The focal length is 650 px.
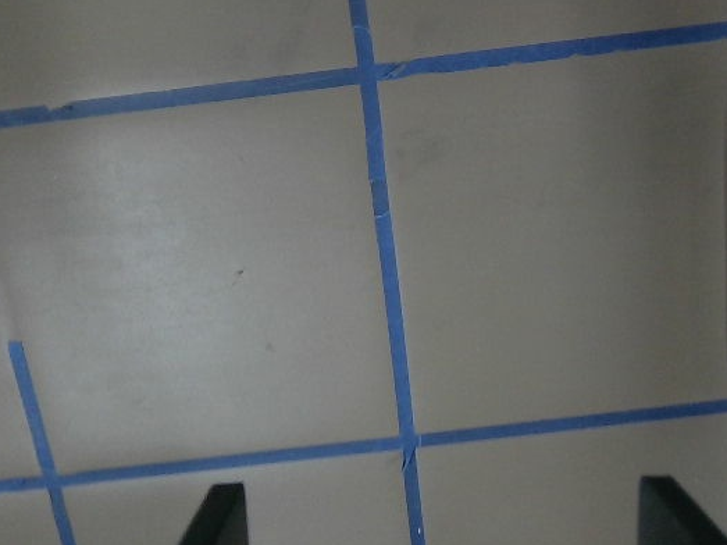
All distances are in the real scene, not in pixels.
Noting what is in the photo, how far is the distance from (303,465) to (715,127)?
340mm

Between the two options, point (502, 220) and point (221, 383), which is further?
point (221, 383)

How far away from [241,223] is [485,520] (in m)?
0.27

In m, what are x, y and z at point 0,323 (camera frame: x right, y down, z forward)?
(-0.232, 0.032, 0.425)

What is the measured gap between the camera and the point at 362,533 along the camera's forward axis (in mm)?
459

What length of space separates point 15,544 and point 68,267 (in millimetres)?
214

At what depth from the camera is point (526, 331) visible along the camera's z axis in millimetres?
415

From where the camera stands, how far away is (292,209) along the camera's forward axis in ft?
1.31

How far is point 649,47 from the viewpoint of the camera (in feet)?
1.20

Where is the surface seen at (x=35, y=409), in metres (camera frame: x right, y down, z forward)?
(-0.218, 0.091, 0.441)

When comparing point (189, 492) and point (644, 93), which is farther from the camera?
point (189, 492)

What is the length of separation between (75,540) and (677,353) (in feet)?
1.42

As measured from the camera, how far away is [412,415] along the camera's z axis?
1.422ft

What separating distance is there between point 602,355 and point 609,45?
19.3cm

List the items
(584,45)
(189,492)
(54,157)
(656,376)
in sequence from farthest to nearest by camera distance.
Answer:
(189,492), (656,376), (54,157), (584,45)

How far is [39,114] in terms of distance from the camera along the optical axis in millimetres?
388

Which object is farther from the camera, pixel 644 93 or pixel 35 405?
pixel 35 405

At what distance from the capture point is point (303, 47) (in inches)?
14.68

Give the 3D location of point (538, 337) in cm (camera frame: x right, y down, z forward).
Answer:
(11.4, 4.2, 41.6)

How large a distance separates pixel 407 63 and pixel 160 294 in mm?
209

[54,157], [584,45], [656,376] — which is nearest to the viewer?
[584,45]

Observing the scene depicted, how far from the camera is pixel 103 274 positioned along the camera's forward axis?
1.357 ft

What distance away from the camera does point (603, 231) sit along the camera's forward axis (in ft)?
1.30
